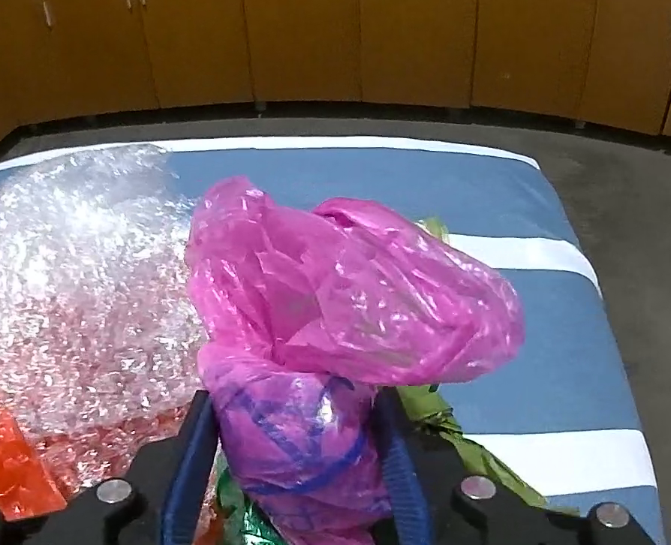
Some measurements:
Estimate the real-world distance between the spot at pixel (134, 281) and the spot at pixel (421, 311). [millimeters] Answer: 103 mm
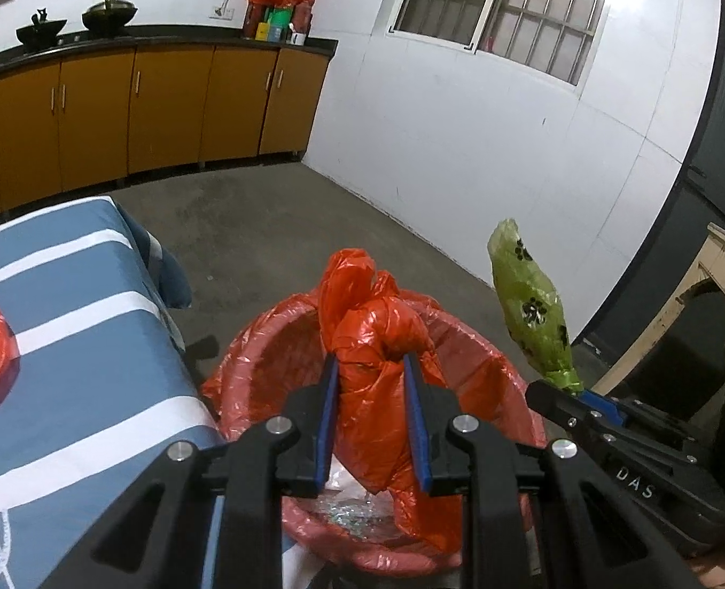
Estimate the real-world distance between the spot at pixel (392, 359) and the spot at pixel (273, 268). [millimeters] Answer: 1107 mm
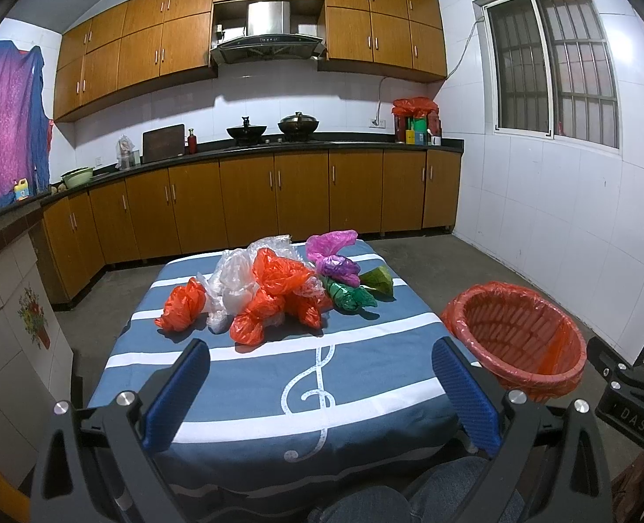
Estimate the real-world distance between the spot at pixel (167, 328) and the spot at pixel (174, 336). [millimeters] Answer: 17 mm
